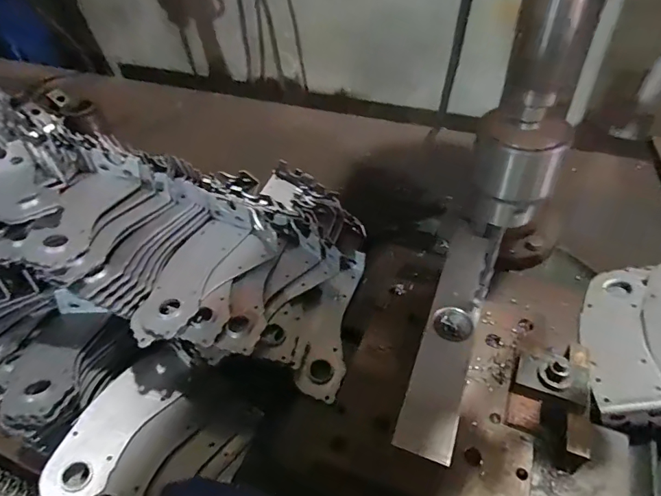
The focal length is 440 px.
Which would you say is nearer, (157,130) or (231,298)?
(231,298)

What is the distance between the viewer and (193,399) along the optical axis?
19.40 inches

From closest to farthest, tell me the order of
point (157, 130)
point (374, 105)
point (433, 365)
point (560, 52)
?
point (560, 52), point (433, 365), point (157, 130), point (374, 105)

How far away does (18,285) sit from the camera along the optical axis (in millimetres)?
563

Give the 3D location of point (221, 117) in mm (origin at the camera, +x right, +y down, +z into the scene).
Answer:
(-260, -311, 1044)

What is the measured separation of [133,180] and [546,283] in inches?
20.53

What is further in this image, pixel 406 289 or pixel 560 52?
pixel 406 289

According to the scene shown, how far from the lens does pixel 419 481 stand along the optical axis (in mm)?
373

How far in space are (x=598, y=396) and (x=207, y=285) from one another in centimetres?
40.4

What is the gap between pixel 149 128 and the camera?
1.08 m

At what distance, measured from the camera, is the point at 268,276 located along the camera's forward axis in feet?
1.66

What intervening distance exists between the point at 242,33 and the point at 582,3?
4.287 ft

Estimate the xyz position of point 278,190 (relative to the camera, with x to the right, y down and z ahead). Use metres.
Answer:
(-0.081, -0.089, 0.680)

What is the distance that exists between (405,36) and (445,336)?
1.18m

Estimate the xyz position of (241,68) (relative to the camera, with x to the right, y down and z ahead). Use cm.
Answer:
(-28.3, -56.7, 138.2)

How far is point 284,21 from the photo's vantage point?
4.141 ft

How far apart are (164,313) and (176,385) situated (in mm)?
104

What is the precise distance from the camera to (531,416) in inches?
15.60

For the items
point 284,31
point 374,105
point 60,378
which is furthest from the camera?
point 374,105

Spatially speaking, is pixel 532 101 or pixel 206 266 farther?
pixel 206 266

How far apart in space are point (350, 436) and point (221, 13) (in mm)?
1360

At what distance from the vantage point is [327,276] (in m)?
0.52

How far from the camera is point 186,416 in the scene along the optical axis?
0.48 m
